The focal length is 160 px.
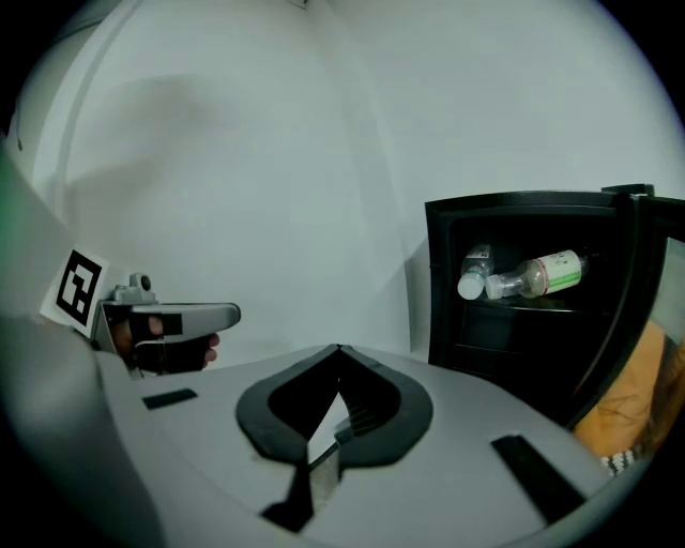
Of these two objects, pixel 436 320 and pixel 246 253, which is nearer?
pixel 436 320

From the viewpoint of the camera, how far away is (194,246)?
0.275 meters

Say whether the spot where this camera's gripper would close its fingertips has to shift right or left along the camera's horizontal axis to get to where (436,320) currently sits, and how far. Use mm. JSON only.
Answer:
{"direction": "right", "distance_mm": 196}

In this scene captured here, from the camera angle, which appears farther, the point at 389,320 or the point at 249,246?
the point at 389,320

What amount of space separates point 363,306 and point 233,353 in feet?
1.647

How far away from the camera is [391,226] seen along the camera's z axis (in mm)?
594

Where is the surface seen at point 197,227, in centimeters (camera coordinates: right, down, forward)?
(-31.8, -9.0, 27.8)

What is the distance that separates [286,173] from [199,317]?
0.446 m

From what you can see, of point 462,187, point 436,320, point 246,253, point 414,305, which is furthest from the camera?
point 414,305

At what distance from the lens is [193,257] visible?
0.275 metres

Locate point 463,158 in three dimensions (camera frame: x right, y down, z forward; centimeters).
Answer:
(39.4, -35.7, 39.0)

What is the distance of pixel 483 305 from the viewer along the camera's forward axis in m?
0.226

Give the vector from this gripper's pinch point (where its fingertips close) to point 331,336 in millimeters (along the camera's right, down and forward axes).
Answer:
(-34, 193, 452)

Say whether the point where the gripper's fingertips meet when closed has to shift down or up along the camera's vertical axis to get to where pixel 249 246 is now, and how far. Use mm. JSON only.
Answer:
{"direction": "up", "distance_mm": 108}

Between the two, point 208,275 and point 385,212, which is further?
point 385,212

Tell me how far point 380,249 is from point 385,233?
0.072 meters

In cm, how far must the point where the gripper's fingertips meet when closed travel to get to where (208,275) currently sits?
35.2

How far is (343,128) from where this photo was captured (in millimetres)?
569

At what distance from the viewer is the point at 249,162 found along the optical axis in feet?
1.134

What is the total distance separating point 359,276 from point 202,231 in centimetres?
53.9

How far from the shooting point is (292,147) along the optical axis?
1.402 feet

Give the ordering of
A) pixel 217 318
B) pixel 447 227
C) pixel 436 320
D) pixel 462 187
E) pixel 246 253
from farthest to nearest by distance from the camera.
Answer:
pixel 462 187, pixel 246 253, pixel 436 320, pixel 447 227, pixel 217 318

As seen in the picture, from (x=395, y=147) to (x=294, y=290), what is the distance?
25.08 inches

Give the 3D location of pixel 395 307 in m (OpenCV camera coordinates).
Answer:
(0.238, 0.176, 0.696)

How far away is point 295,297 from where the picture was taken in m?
0.464

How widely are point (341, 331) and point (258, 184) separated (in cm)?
55.8

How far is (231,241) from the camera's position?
335mm
